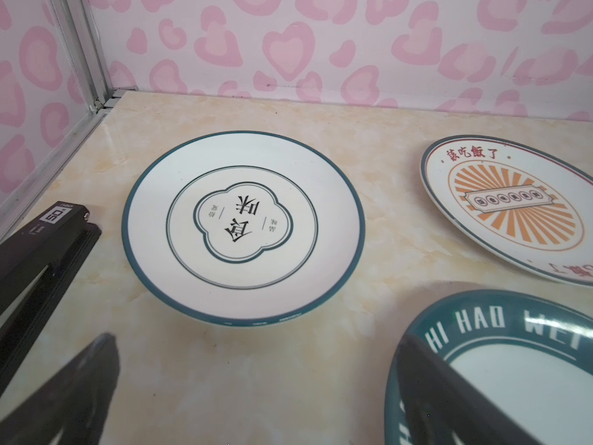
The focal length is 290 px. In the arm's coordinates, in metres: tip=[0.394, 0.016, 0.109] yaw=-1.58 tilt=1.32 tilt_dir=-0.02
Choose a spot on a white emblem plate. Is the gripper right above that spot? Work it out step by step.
White emblem plate: at (242, 228)
Where the gripper would land: (244, 431)
Offset right in the image ~ -0.004 m
Offset up in the image ~ 0.130 m
Image right, in the arm's axes = (cos(yaw), sin(yaw)) = (cos(-1.58), sin(-1.58)) = (-0.009, -1.000)
Image up, in the arm's axes = (-sin(yaw), cos(yaw)) = (1.000, -0.009)
Move = offset right * image right + offset up * image up = -0.004 * (-0.009, -1.000) + 0.130 * (1.000, -0.009) = (0.130, 0.003) m
Target = tip + move = (0.394, 0.016) + (0.130, 0.003) = (0.524, 0.019) m
Length of the move = sqrt(0.130**2 + 0.003**2) = 0.130 m
Lined up (within 0.02 m)? 0.130 >= 0.02, so no
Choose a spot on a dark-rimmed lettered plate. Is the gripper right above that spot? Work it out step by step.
Dark-rimmed lettered plate: at (569, 374)
Where the gripper would land: (244, 431)
Offset right in the image ~ 0.197 m
Offset up in the image ~ 0.022 m
Image right, in the arm's axes = (cos(yaw), sin(yaw)) = (cos(-1.58), sin(-1.58)) = (-0.009, -1.000)
Image up, in the arm's axes = (-sin(yaw), cos(yaw)) = (1.000, -0.009)
Move = offset right * image right + offset up * image up = 0.197 * (-0.009, -1.000) + 0.022 * (1.000, -0.009) = (0.020, -0.197) m
Target = tip + move = (0.394, 0.016) + (0.020, -0.197) = (0.414, -0.181) m
Length of the move = sqrt(0.020**2 + (-0.197)**2) = 0.198 m
Lined up (within 0.02 m)? 0.198 >= 0.02, so no
